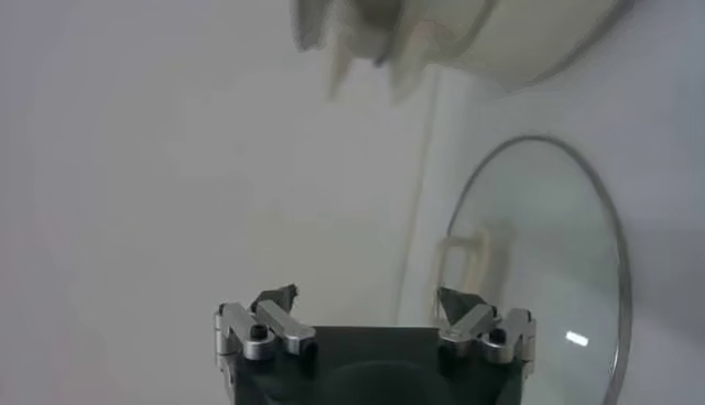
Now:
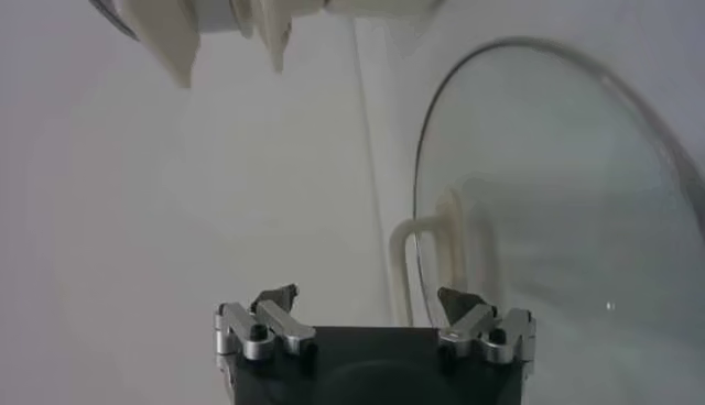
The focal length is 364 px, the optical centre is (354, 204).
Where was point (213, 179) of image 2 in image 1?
[288, 143]
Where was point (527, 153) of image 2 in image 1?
[547, 218]
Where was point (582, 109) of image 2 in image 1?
[588, 207]
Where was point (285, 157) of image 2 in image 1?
[352, 142]
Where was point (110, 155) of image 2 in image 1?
[212, 100]
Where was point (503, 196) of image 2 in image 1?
[522, 239]
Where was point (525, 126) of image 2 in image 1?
[552, 200]
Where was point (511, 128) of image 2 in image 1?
[542, 197]
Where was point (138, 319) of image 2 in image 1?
[201, 237]
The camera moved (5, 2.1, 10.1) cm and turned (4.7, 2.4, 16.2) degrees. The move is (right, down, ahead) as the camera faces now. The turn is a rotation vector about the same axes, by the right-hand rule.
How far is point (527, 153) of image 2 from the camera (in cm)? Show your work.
Same point in image 1: (547, 218)
Lens distortion: small
With the camera's turn undone = (547, 218) rotated by (-4.7, -2.4, -16.2) degrees = (529, 196)
Parallax in y = 196 − 153 = 43 px
Pixels from centre = 196 − 204 = -8 px
Depth = (focal length × move down − pixels from centre × move ahead) / parallax = (364 × 2.1 − (-8) × 10.1) / 43 = (764.4 − (-80.8)) / 43 = 845.2 / 43 = 19.7 cm
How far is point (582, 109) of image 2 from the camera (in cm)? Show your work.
Same point in image 1: (588, 207)
Lens distortion: small
With the camera's turn undone = (588, 207) rotated by (-4.7, -2.4, -16.2) degrees = (562, 174)
Parallax in y = 174 − 109 = 65 px
Pixels from centre = 174 − 204 = -30 px
Depth = (focal length × move down − pixels from centre × move ahead) / parallax = (364 × 2.1 − (-30) × 10.1) / 65 = (764.4 − (-303)) / 65 = 1067.4 / 65 = 16.4 cm
